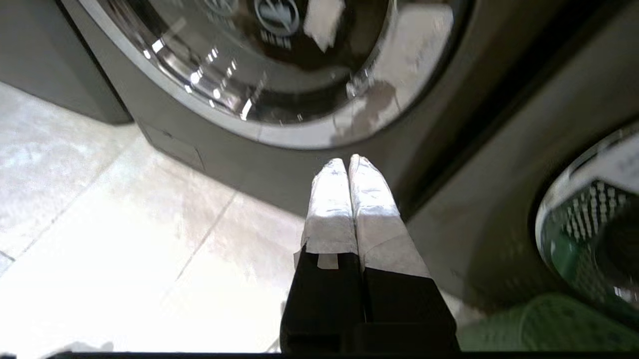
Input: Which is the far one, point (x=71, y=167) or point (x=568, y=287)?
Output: point (x=71, y=167)
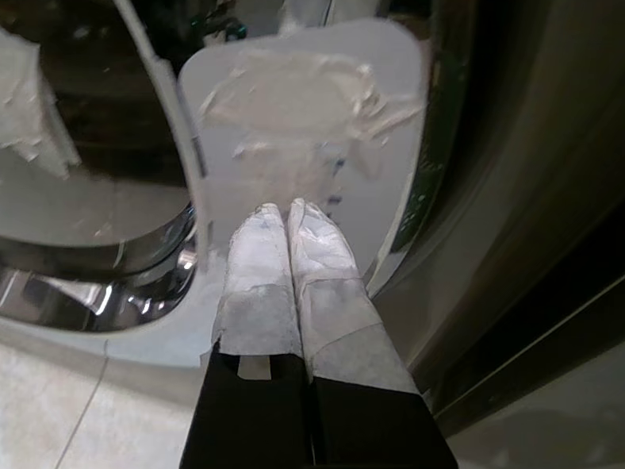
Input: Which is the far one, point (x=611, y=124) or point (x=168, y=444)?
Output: point (x=168, y=444)
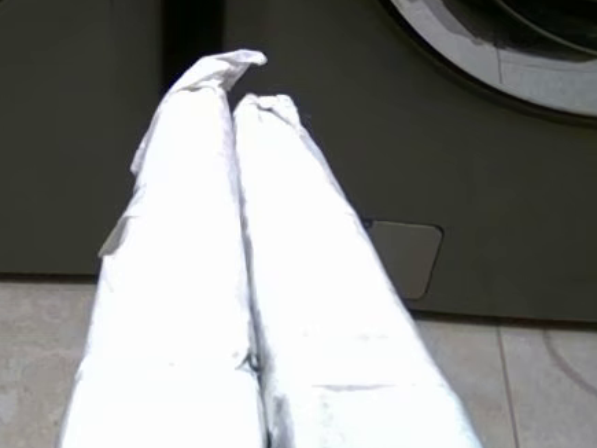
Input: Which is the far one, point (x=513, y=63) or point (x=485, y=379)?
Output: point (x=485, y=379)
